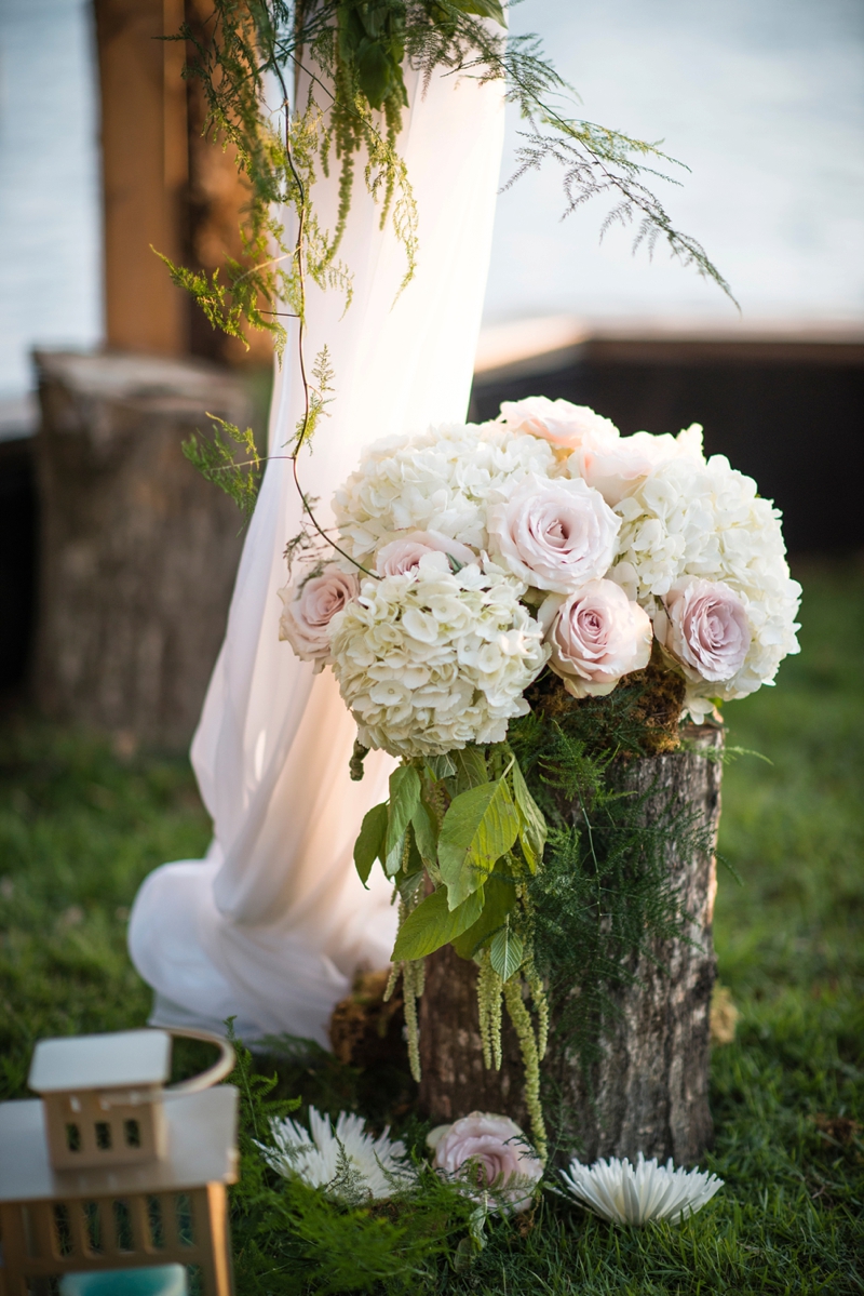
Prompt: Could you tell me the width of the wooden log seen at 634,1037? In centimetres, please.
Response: The wooden log seen at 634,1037: about 23.9 cm.

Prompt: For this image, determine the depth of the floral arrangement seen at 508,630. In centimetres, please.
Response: Close to 88.1 cm.

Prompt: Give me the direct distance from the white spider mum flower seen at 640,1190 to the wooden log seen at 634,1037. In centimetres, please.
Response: 11.3 cm

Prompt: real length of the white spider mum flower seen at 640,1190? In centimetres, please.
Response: I'd say 12.0 cm.

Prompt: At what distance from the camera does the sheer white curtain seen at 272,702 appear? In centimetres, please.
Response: The sheer white curtain seen at 272,702 sits about 111.9 cm away.

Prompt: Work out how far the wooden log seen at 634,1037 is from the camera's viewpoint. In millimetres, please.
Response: The wooden log seen at 634,1037 sits about 1041 mm away.

